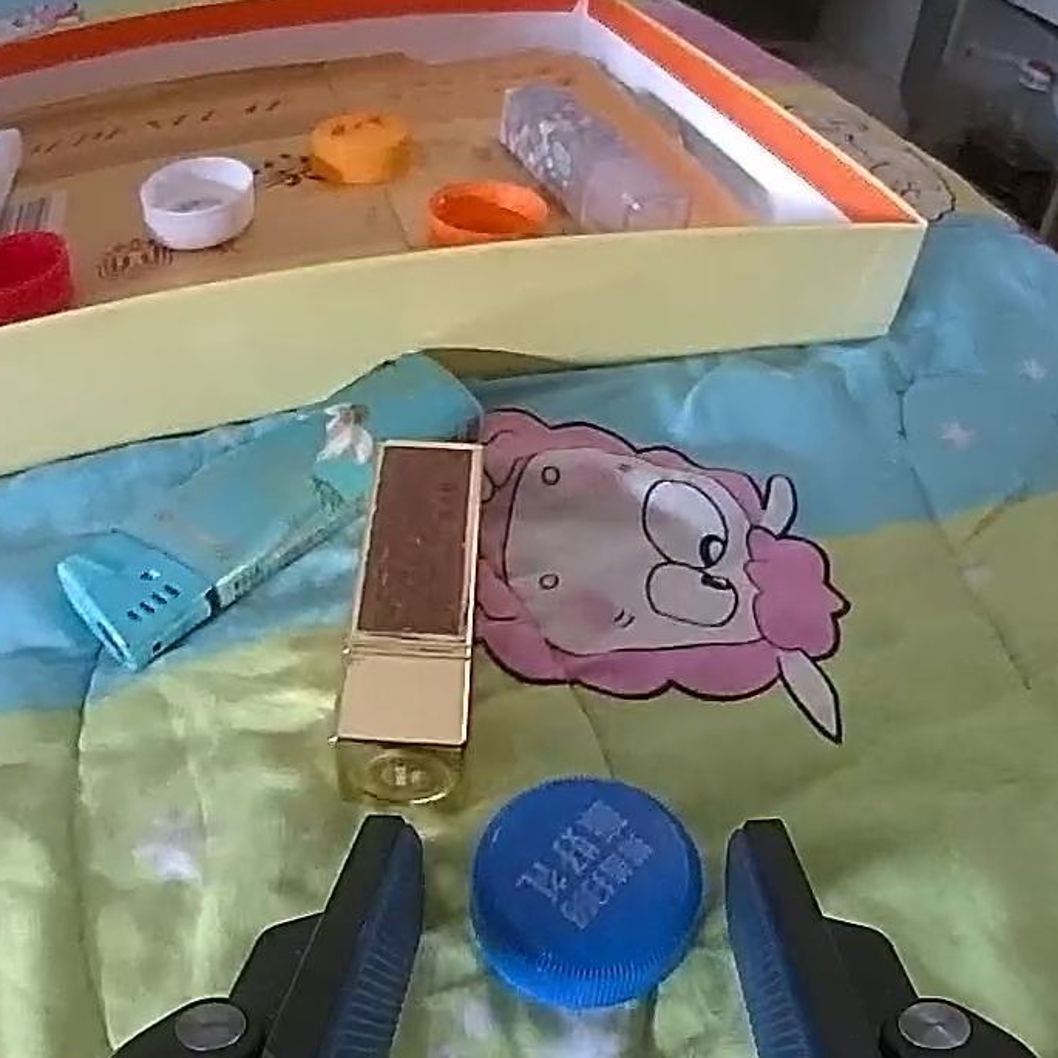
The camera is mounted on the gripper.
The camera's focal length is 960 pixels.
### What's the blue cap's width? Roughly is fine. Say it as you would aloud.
three centimetres

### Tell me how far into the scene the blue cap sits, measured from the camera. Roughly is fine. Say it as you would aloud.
twelve centimetres

